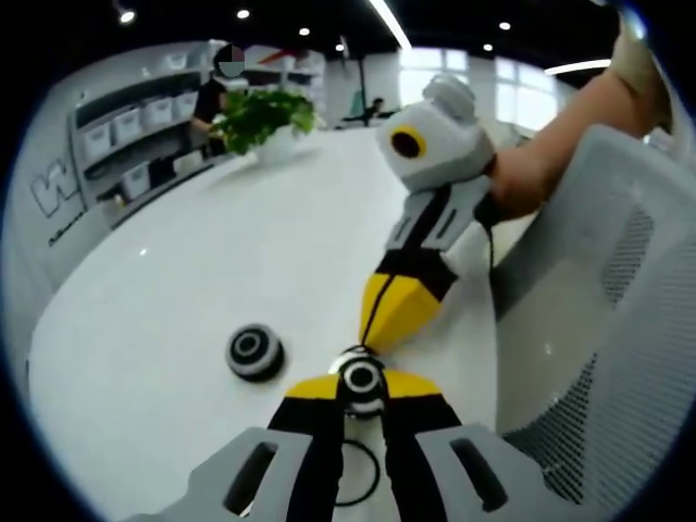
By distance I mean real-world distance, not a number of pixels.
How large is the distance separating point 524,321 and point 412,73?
5.13 meters

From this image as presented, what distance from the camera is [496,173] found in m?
0.14

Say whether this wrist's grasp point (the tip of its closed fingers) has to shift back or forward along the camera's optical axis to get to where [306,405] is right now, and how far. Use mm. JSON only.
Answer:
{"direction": "back", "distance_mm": 38}

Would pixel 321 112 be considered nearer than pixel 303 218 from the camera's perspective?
No

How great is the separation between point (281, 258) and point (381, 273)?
5.67 inches

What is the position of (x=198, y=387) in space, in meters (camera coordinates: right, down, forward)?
(-0.123, 0.093, 0.130)

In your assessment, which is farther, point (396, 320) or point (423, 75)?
point (423, 75)

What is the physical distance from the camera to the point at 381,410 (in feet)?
0.36

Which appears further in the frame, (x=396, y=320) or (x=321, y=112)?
(x=321, y=112)

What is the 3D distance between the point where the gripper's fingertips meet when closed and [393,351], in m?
0.04

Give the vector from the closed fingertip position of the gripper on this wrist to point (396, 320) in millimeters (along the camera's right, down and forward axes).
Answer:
(20, -28, 15)

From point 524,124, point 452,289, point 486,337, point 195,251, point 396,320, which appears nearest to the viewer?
point 396,320

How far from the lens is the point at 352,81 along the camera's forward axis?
3578mm

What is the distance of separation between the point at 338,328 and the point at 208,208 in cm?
46.3

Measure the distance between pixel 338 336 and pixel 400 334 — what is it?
52 millimetres

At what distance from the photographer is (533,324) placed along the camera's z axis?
0.15 metres

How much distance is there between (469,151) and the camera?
0.389 feet

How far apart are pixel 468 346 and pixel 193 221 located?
20.27 inches

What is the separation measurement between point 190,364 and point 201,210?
42.4cm

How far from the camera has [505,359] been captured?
0.527 ft

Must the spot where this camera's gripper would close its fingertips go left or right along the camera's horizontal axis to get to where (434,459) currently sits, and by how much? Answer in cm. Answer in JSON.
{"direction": "right", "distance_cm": 1.8}

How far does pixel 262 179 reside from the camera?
55.1 centimetres

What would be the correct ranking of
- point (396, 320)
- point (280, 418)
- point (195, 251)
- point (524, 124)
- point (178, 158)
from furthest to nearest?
point (524, 124)
point (178, 158)
point (195, 251)
point (396, 320)
point (280, 418)

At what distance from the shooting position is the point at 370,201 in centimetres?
35.5

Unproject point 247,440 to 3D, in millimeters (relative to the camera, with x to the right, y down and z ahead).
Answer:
(-33, 52, 49)

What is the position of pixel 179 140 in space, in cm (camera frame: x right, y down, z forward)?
(-200.3, -143.2, 174.5)

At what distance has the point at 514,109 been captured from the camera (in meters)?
3.00
